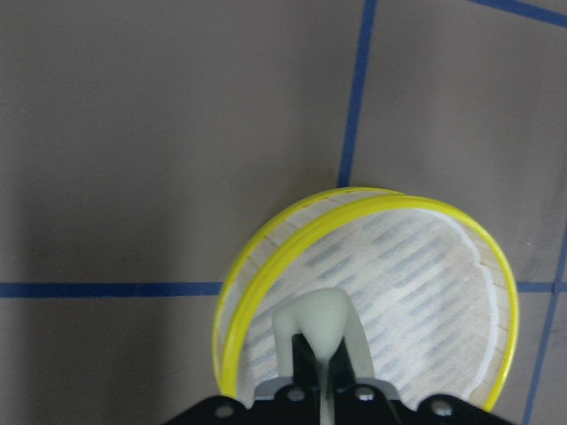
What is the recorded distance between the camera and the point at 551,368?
1.365 ft

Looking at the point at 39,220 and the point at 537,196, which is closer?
the point at 39,220

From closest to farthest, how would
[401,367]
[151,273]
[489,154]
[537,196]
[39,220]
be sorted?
1. [39,220]
2. [151,273]
3. [401,367]
4. [489,154]
5. [537,196]

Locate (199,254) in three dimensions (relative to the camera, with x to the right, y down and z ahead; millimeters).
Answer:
(-62, 30, 290)

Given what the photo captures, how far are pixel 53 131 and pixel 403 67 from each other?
247 mm

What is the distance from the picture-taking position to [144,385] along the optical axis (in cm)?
29.5

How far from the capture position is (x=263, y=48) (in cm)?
27.9

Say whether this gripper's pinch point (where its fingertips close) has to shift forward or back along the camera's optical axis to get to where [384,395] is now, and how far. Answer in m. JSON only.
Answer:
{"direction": "back", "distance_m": 0.046}

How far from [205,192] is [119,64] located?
97 mm

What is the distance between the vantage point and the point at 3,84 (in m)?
0.239

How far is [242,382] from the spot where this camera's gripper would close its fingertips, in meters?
0.115

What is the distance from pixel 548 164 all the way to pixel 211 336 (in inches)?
12.94

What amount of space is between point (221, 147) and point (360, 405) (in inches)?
8.19

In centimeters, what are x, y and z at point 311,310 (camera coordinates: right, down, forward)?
(0.9, 3.5, 14.7)

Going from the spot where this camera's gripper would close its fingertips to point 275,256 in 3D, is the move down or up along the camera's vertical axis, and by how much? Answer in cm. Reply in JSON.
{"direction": "up", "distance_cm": 3.2}

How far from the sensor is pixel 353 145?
31.0cm

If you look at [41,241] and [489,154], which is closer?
[41,241]

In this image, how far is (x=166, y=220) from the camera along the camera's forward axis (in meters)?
0.279

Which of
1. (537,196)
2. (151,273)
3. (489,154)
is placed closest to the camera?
(151,273)

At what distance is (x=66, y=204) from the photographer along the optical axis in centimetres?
26.0

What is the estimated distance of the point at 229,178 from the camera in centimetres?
28.7

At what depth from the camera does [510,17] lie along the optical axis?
13.05 inches

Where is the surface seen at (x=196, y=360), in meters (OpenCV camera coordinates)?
(-0.067, 0.110, 0.303)

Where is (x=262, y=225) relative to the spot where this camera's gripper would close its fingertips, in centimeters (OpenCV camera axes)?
(-3.0, -4.9, 13.9)

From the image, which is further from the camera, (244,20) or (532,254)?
(532,254)

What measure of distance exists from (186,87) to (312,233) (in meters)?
0.127

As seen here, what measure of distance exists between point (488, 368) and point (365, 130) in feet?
0.657
